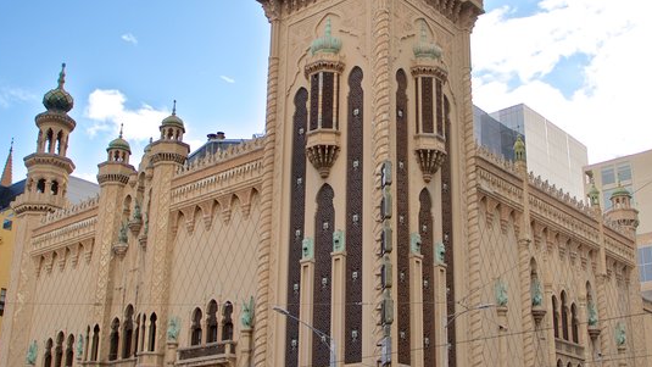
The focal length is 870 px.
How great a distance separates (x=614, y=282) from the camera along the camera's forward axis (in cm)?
5669

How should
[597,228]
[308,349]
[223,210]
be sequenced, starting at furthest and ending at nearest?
1. [597,228]
2. [223,210]
3. [308,349]

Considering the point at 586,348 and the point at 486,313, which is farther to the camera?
the point at 586,348

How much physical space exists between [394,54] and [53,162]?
30377 millimetres

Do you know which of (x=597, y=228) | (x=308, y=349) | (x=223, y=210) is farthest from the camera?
(x=597, y=228)

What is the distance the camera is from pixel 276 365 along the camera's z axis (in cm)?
3915

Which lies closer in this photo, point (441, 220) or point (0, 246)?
point (441, 220)

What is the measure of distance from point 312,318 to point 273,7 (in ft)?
57.9

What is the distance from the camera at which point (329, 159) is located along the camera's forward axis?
40.9m

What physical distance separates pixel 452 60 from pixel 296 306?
52.5ft

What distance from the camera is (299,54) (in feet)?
148

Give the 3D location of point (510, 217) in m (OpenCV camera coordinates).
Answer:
(10.26, 1.89, 47.90)

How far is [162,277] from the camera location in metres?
46.8

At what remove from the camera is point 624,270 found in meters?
58.5

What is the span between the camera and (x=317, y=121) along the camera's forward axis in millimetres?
41587

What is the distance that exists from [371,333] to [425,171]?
8865 mm

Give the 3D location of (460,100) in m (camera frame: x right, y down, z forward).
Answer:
(7.08, -4.36, 45.75)

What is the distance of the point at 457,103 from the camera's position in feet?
149

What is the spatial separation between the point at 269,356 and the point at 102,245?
16.4 meters

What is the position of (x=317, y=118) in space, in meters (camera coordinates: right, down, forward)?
(-0.38, -3.06, 41.62)

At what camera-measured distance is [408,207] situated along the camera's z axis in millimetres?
39884

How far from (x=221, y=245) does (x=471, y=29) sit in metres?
18.1

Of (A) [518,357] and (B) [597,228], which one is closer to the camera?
(A) [518,357]
